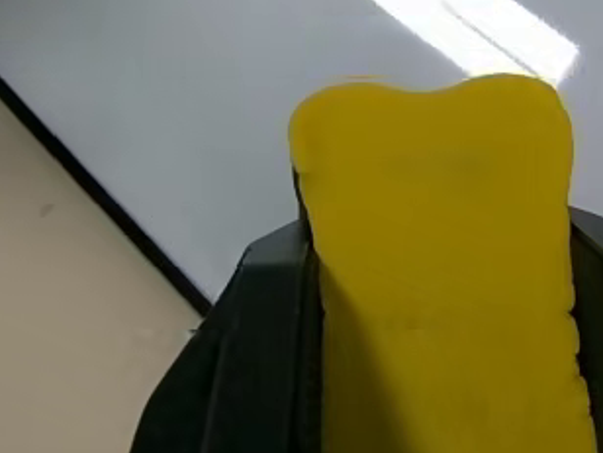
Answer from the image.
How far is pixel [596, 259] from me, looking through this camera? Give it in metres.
0.081 metres

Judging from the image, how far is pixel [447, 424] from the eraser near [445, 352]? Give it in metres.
0.007 metres

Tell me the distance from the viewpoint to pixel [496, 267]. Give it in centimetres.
8.2 centimetres

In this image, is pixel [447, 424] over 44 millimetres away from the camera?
yes

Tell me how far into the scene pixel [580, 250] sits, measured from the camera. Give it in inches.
3.4 inches

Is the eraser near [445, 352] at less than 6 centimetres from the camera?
no

